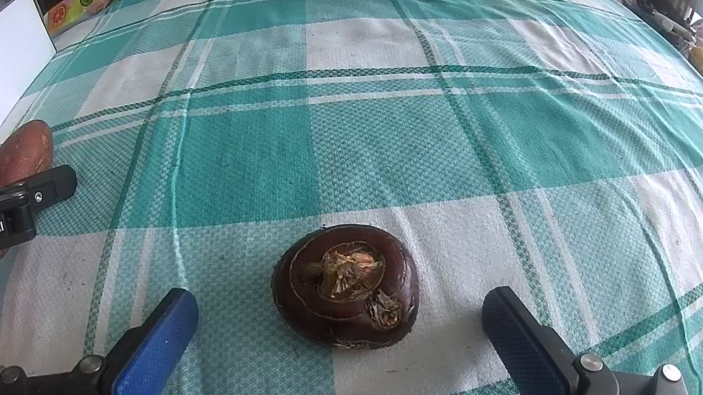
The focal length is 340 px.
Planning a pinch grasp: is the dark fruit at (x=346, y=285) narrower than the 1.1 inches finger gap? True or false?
false
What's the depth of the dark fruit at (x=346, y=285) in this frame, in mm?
94 millimetres
